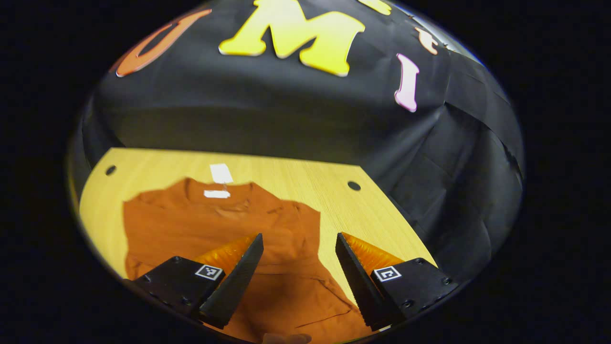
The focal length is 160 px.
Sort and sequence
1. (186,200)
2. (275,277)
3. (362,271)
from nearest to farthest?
1. (362,271)
2. (275,277)
3. (186,200)

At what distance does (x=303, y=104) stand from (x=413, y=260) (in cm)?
42.5

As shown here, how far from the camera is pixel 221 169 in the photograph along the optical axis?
0.381m

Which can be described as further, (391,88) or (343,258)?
(391,88)

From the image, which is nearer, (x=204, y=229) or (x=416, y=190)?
(x=204, y=229)

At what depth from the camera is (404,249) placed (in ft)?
1.032

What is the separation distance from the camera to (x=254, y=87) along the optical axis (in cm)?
30.0

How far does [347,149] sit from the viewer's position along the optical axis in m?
0.559

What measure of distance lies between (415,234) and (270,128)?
611mm

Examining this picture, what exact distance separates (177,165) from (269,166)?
291 mm

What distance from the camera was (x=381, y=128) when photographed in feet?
1.703

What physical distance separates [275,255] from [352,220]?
0.747 ft

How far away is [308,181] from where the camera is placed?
1.516 ft

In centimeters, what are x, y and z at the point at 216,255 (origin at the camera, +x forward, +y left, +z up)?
(8.6, 6.5, -6.8)

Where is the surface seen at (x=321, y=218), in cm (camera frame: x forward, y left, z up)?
(34.9, -4.0, -11.6)

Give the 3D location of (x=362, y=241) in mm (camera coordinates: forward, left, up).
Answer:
(117, -51, -66)

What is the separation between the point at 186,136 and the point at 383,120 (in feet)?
2.196

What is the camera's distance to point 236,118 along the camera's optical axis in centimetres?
35.3

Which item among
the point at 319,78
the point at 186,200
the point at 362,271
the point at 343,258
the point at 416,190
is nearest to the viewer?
the point at 362,271

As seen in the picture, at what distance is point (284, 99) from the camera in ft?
1.142

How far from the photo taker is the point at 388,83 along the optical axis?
368mm

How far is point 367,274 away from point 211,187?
1.194ft
